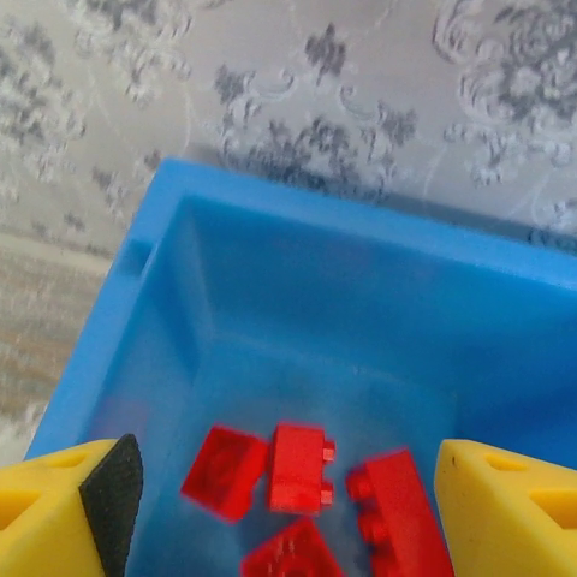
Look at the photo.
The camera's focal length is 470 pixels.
<question>If a level laser beam moves upward across the image from its bottom, which of the small red lego @ 230,463 or the wallpaper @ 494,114 does it cross first? Return JSON.</question>
<answer>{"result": "the small red lego"}</answer>
<question>Using pixel coordinates with the origin at the top-left corner, does the small red lego @ 230,463 have a larger x value than the wallpaper? Return JSON.</question>
<answer>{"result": "no"}</answer>
<question>To slide the small red lego @ 230,463 away from the wallpaper, which way should I push it, left or right, from the camera's view? Return JSON.</question>
<answer>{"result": "left"}</answer>
<question>If you spun the picture half a turn, which of the wallpaper or the bright red studded plastic brick @ 302,450 would sit higher in the frame? Return JSON.</question>
<answer>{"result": "the bright red studded plastic brick"}</answer>
